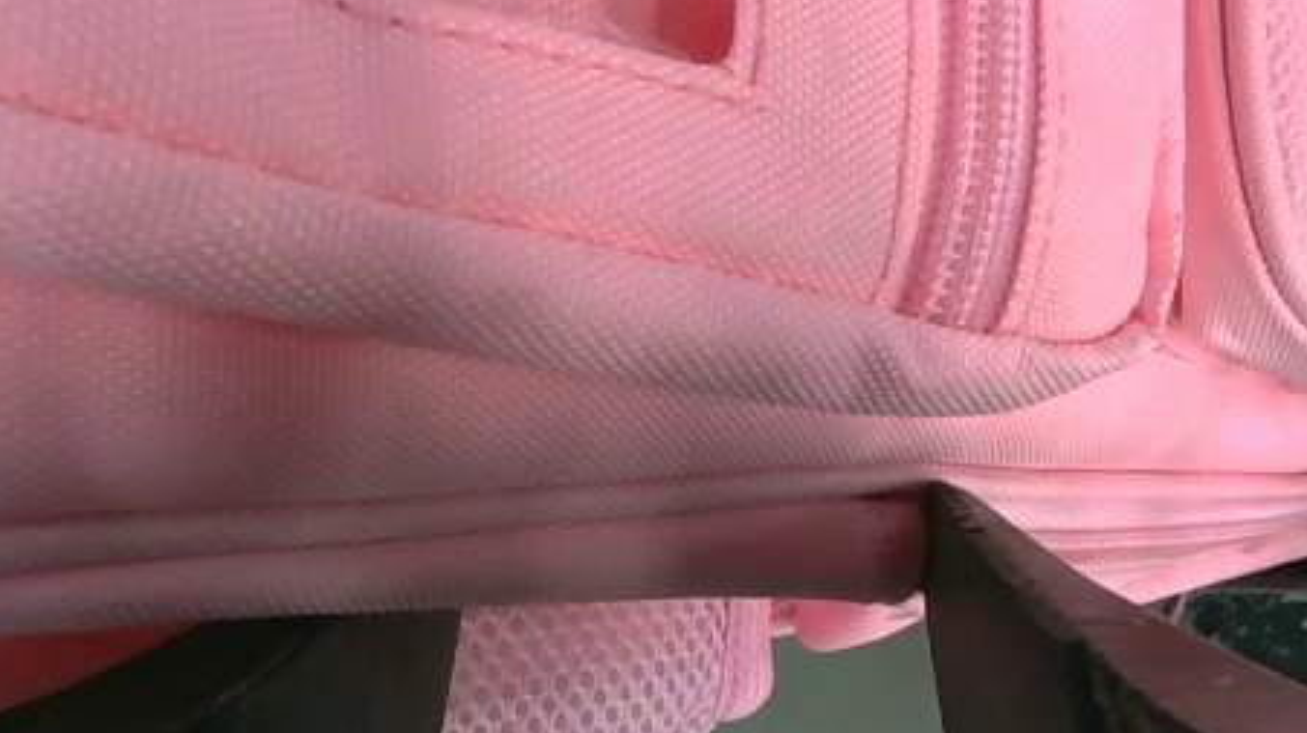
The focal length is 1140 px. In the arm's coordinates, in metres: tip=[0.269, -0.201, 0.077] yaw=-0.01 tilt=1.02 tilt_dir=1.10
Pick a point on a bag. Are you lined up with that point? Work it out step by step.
Bag: pixel (427, 140)
Where the gripper would land if lowered vertically: (685, 518)
Error right in the image ≈ -0.055 m
Error up in the image ≈ 0.035 m
Image right, in the arm's axes = (cos(yaw), sin(yaw)) = (cos(-0.01), sin(-0.01)) = (1.000, -0.010)
Image up, in the arm's axes = (-sin(yaw), cos(yaw)) = (0.010, 1.000)
Move = error right · image right + error up · image up = -0.055 · (1.000, -0.010) + 0.035 · (0.010, 1.000) = (-0.055, 0.036) m
Target = tip + move = (0.269, -0.201) + (-0.055, 0.036) = (0.214, -0.165) m
Length of the move = √((-0.055)² + 0.036²) = 0.066 m
Lined up (within 0.02 m)? 0.066 ≥ 0.02, so no
